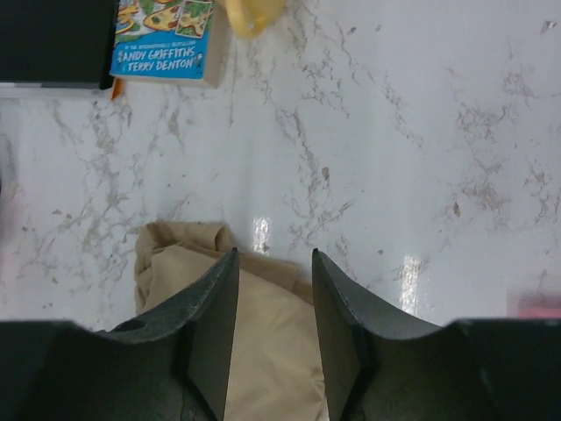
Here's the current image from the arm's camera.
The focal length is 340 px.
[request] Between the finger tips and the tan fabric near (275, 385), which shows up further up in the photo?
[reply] the finger tips
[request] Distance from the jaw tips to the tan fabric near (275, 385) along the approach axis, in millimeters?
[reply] 10 millimeters
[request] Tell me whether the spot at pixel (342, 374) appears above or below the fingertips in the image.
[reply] below
